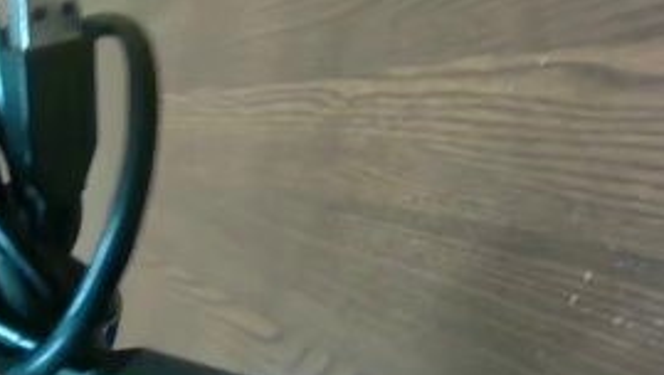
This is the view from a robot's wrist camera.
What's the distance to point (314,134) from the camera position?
~20 inches
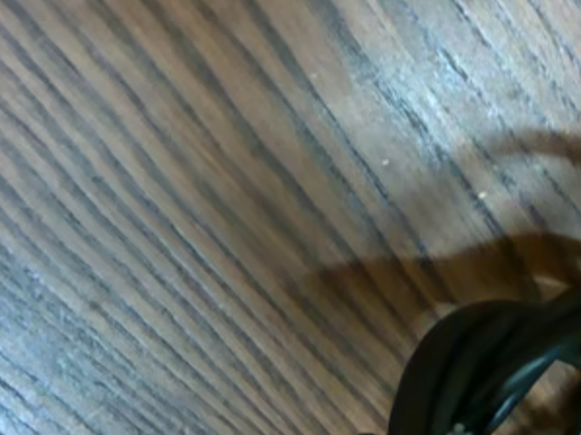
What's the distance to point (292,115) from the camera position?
~4 inches
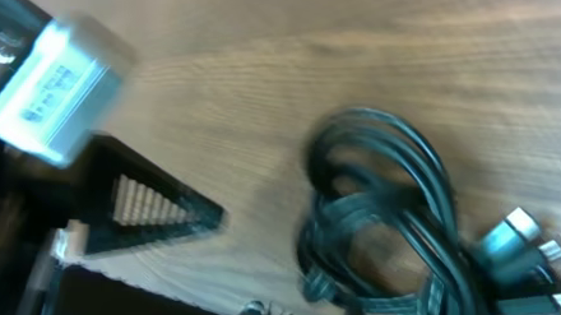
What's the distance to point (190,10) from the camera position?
~19 inches
